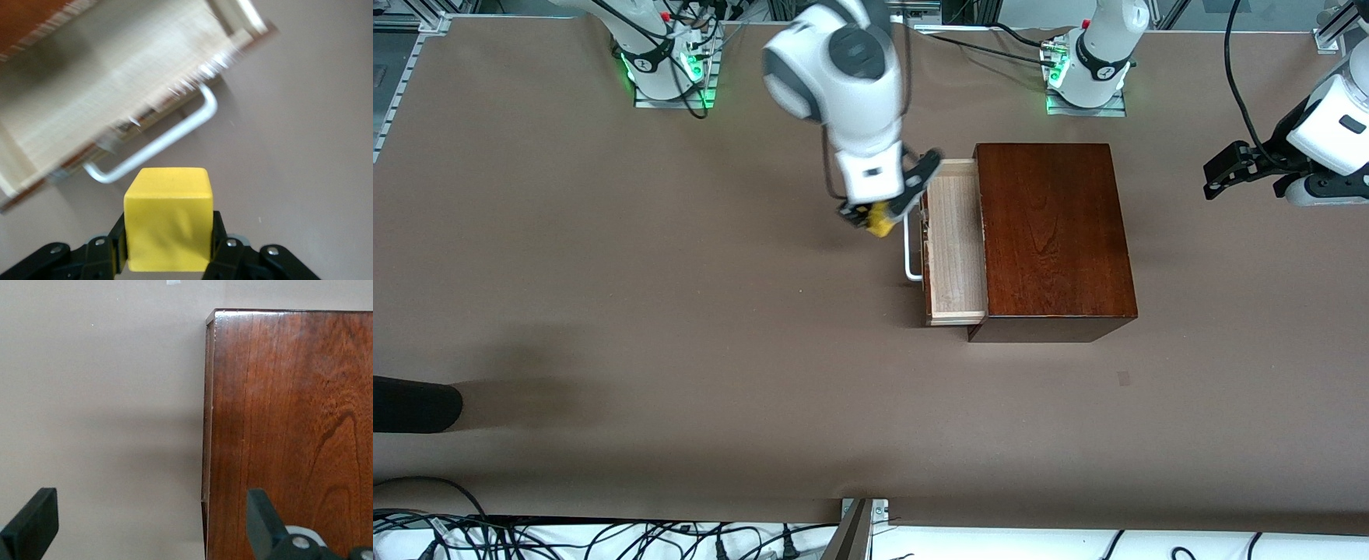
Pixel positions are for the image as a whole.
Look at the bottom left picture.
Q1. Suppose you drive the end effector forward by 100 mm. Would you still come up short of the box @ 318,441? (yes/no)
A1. yes

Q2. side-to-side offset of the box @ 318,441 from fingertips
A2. right 180 mm

